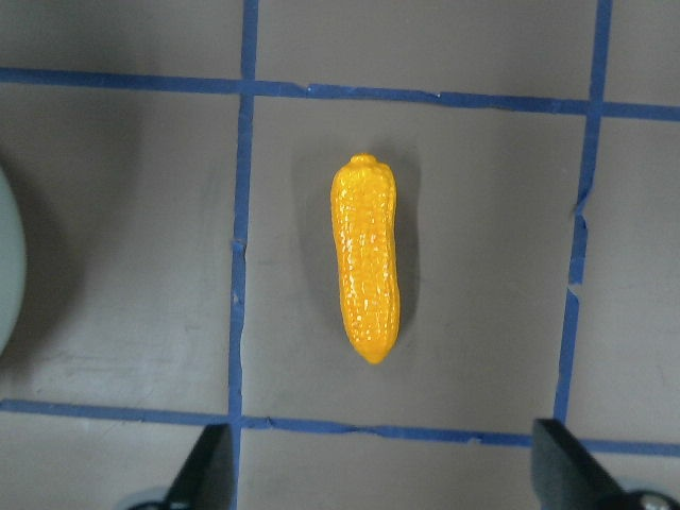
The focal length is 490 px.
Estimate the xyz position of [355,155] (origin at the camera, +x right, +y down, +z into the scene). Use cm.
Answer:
(0.6, -6.1, 31.2)

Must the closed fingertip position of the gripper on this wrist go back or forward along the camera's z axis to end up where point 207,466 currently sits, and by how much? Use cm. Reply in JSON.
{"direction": "back", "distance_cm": 3.9}

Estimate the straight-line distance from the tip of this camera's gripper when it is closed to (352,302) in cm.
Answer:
16.0

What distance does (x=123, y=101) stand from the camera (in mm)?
336

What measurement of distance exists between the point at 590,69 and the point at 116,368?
1.286 feet

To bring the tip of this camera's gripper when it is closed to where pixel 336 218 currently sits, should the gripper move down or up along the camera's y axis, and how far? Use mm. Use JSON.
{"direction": "up", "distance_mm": 81}

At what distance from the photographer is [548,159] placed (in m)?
0.335

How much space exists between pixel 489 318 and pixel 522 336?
0.089 ft

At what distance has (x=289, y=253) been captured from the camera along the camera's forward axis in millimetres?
347

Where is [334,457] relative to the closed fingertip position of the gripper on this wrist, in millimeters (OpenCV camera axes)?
(-20, 93, 205)

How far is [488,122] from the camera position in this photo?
33.3cm

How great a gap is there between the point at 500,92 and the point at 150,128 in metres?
0.240

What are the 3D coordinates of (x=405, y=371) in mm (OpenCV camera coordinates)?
(43, 87, 355)

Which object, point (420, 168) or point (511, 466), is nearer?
point (420, 168)

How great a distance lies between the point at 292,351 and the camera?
13.99 inches

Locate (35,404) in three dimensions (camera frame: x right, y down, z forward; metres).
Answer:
(-0.232, 0.114, 0.364)

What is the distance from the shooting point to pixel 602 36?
0.324 m

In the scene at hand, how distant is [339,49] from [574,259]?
0.711 ft

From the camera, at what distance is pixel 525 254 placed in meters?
0.343

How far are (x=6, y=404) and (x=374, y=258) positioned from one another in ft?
0.976

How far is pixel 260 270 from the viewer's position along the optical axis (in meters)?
0.349

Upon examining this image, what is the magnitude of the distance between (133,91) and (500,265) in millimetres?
281

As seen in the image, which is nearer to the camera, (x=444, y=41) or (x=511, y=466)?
(x=444, y=41)

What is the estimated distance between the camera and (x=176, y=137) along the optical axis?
338 mm

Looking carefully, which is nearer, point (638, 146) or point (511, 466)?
point (638, 146)
